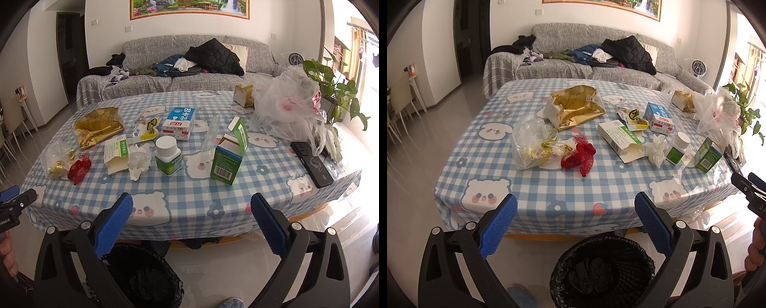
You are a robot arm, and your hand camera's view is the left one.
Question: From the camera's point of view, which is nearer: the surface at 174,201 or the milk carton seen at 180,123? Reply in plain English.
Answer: That's the surface at 174,201.

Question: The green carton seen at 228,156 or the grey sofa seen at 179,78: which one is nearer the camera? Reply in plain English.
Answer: It looks like the green carton is nearer.

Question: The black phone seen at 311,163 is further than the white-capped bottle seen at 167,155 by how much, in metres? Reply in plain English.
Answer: Depth difference is 0.038 m.

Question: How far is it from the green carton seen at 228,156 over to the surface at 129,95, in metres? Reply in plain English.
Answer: Looks like 1.161 m.

